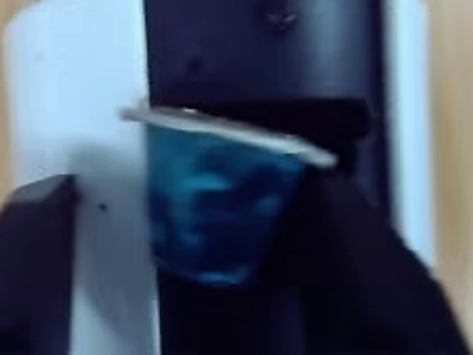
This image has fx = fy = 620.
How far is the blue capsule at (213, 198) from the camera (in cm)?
11.3
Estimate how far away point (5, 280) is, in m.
0.080
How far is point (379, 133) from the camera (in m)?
0.123
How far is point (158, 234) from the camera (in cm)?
11.4
